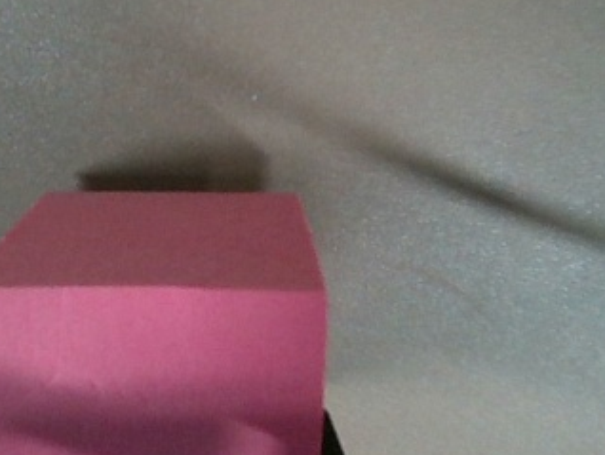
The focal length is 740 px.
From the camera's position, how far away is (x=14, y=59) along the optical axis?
0.165 m

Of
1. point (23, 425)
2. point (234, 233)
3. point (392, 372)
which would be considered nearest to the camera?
point (23, 425)

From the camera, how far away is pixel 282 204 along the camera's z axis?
166 mm

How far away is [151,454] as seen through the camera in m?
0.123

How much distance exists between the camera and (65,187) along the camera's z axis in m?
0.177

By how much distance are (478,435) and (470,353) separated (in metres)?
0.026

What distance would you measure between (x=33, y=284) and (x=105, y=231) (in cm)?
3.0

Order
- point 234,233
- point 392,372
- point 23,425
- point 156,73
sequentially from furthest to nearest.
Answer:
point 392,372 → point 156,73 → point 234,233 → point 23,425

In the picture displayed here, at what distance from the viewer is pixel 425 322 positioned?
20.0 centimetres

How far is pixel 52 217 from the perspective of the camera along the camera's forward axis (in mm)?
149

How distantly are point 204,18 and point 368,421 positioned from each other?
0.385 ft

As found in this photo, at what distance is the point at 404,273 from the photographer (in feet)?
0.635

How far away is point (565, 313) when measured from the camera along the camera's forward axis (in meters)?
0.202

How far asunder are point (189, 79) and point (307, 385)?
0.269 feet

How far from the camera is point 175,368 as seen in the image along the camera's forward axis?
0.389 ft

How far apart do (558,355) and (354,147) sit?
8.0cm

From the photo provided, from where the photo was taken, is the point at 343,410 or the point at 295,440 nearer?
the point at 295,440

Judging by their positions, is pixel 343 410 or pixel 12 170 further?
pixel 343 410

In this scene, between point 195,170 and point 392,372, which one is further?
point 392,372

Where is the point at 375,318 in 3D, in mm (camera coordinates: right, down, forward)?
(18, 24, 198)

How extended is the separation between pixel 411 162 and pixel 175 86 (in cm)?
6.0

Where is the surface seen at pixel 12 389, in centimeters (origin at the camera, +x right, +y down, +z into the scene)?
(-4.7, 2.7, 11.7)

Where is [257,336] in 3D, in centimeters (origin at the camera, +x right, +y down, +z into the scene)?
(-0.7, 1.7, 11.9)
